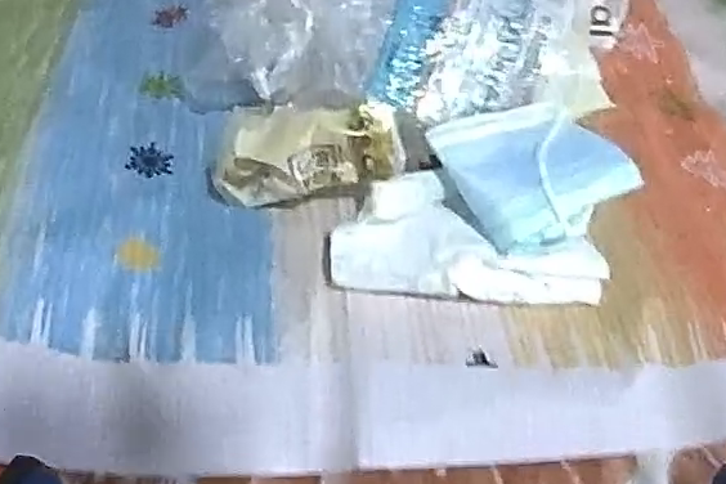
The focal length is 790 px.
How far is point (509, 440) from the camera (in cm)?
31.9
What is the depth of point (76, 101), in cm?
37.7
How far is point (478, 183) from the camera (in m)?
0.34
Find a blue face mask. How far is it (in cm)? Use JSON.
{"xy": [528, 173], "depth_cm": 35.2}
